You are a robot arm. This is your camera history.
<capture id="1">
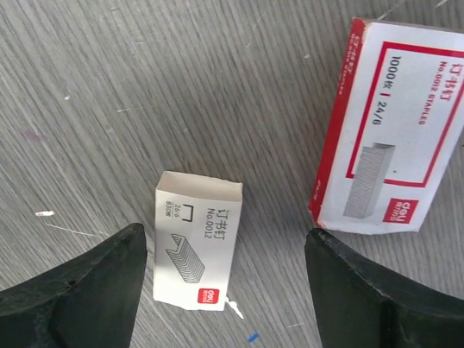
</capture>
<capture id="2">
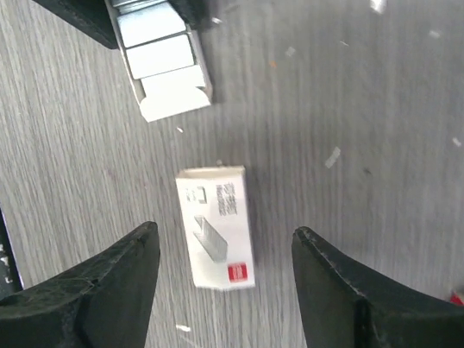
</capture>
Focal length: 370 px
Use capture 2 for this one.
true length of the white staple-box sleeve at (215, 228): 57 millimetres.
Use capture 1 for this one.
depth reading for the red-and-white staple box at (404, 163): 119 millimetres.
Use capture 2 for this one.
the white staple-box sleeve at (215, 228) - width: 29 millimetres.
